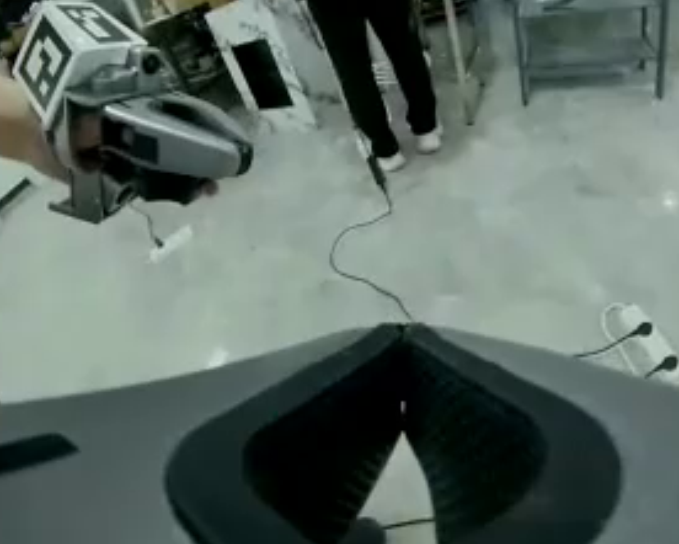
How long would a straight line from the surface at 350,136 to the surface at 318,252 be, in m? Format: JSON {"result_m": 0.835}
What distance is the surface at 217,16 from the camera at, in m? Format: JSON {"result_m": 1.749}
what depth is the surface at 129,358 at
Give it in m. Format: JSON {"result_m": 1.422}
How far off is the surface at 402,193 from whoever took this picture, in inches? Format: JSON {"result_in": 58.5}
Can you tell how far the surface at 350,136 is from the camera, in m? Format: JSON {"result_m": 1.940}
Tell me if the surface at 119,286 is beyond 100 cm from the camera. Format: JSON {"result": true}
